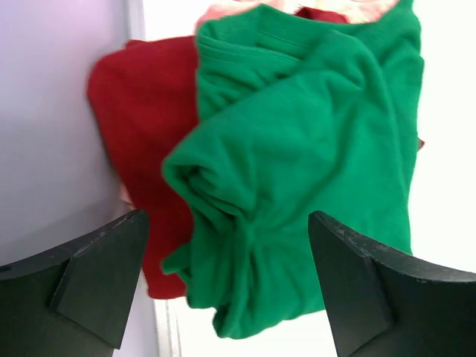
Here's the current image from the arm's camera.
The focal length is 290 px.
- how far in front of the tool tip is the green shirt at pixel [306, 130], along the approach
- roughly 0.047 m
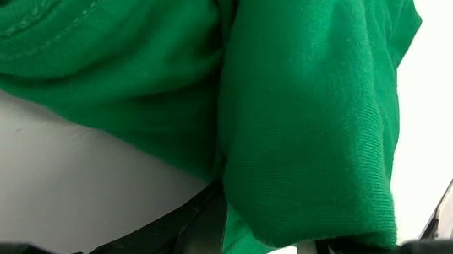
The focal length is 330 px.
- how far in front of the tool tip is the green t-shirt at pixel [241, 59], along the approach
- roughly 0.005 m
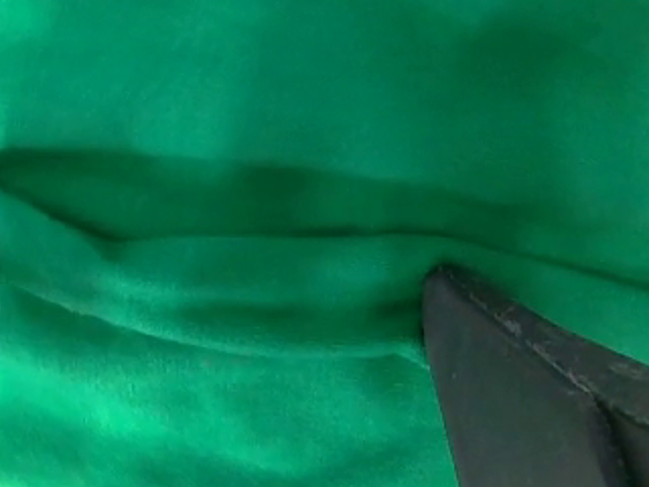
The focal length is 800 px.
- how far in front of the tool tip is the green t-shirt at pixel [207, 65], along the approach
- roughly 0.020 m
